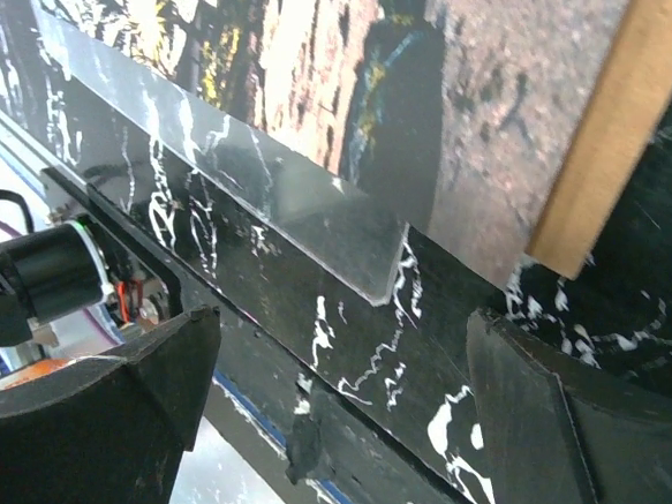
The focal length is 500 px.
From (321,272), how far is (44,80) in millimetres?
275

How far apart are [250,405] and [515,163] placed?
234 mm

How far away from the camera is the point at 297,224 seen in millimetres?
200

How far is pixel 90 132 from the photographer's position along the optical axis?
32.4cm

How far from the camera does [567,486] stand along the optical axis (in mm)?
75

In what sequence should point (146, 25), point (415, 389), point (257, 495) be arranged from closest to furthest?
1. point (415, 389)
2. point (146, 25)
3. point (257, 495)

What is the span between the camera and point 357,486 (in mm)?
242

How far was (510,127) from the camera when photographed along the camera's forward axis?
120 mm

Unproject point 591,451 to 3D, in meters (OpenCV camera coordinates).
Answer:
(0.036, 0.028, 0.067)

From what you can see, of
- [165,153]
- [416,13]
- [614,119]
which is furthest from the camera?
[165,153]

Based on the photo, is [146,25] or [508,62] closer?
[508,62]

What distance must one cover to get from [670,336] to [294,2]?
5.55 inches

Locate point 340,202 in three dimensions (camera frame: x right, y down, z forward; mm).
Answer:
(2, -17, 178)

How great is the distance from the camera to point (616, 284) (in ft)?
0.384

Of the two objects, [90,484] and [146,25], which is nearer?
[90,484]

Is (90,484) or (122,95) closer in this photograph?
(90,484)

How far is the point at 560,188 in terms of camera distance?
116 mm

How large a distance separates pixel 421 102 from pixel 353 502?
0.204m

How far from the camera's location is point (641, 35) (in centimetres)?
9.4

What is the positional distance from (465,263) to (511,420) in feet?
0.174

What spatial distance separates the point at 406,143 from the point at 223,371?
0.222 metres

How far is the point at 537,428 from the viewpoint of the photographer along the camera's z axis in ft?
0.289

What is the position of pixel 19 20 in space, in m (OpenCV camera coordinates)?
(-0.211, -0.155, 0.346)
